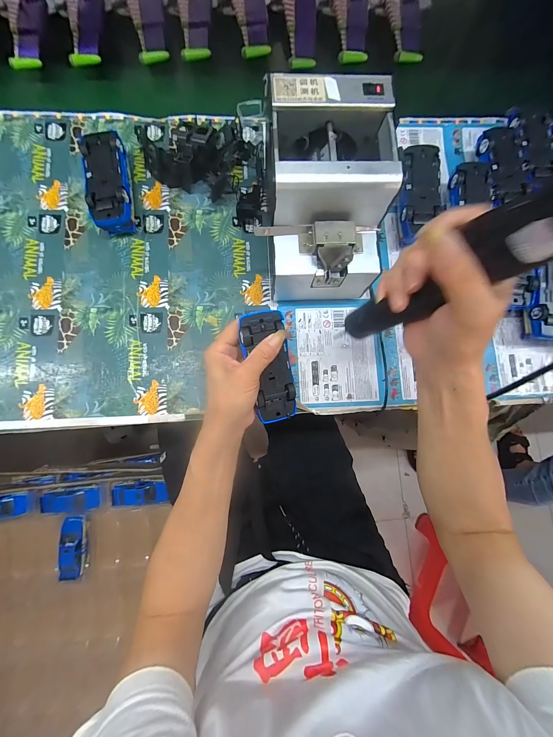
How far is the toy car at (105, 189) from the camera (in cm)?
37.4
